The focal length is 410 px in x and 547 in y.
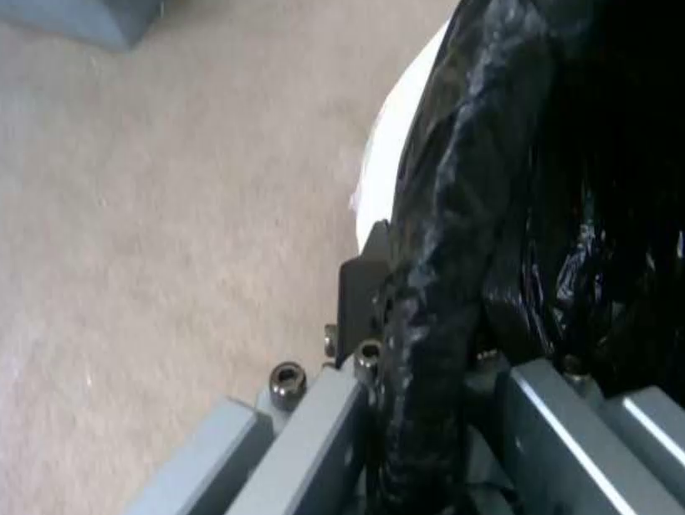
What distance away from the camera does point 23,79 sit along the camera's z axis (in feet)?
2.183

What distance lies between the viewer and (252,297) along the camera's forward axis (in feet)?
1.604

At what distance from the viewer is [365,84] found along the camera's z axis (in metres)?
0.571

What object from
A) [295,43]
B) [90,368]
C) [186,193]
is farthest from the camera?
[295,43]

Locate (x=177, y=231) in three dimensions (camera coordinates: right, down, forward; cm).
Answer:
(-21.4, -2.5, 53.2)

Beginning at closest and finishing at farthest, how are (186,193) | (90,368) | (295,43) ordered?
(90,368), (186,193), (295,43)

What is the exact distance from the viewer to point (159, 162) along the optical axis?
22.54 inches

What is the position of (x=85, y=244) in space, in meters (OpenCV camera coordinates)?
(-0.343, -0.012, 0.544)

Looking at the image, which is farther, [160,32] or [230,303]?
[160,32]

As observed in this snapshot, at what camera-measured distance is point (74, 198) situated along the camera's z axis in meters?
0.572

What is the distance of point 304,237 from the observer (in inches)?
19.98

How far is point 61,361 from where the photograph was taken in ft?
1.615

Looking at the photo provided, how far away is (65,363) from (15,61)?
0.447 metres

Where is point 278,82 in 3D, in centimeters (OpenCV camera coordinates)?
(-9.3, -19.0, 59.3)

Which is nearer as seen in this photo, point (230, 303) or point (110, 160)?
point (230, 303)

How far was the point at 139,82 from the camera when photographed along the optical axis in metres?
0.629

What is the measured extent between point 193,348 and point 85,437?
138 millimetres

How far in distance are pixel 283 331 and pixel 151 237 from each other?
21.0cm

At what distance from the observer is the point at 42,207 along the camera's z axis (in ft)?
1.882

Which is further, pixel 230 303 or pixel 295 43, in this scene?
pixel 295 43

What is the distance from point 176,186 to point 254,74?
6.64 inches

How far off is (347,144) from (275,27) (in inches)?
8.24

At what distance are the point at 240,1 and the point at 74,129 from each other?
0.295 metres
